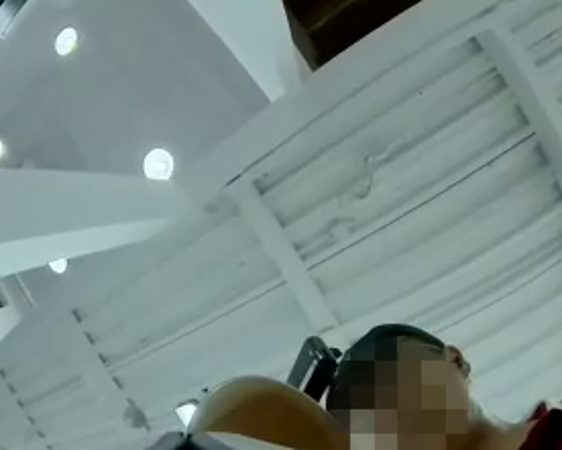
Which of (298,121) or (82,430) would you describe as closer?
(298,121)

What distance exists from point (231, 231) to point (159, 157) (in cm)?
93.6

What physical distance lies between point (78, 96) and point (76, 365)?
2.600 metres

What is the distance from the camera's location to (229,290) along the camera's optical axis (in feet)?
6.712

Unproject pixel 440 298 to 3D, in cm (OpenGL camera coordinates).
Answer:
(99.9, -41.2, -188.1)

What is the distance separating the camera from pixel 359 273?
1.930 meters

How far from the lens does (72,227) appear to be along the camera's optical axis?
0.758 metres

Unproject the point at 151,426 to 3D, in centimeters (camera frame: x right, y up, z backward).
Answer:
(-106.5, -180.7, -218.7)

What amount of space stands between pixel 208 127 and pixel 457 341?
7.498 feet

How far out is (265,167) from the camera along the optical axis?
1811mm

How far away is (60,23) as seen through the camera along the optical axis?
2328 millimetres

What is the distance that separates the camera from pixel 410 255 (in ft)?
6.207

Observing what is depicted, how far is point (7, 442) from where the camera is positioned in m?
2.344

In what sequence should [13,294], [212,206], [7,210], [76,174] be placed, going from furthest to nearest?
[13,294]
[212,206]
[76,174]
[7,210]

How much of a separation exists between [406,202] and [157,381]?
7.336 ft

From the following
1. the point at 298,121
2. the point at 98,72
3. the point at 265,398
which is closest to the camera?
the point at 265,398

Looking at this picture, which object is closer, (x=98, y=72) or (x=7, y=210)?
(x=7, y=210)

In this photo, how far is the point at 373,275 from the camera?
6.302 ft

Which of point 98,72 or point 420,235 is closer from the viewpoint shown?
point 420,235

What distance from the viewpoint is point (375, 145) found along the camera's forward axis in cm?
188.6

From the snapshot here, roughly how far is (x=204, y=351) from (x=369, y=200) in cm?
152.0

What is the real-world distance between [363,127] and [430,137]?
39.8 cm

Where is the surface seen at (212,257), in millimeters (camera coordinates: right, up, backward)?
(-452, -216, -2043)
